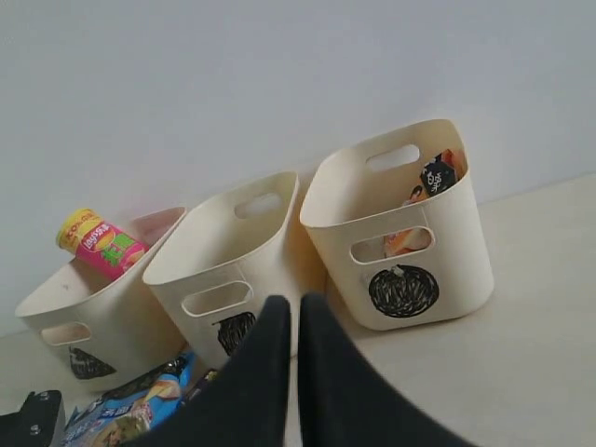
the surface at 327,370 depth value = 8.1 cm
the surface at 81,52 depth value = 64.7 cm
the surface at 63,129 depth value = 70.9 cm
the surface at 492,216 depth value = 63.1 cm
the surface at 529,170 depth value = 62.5 cm
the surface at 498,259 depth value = 54.3 cm
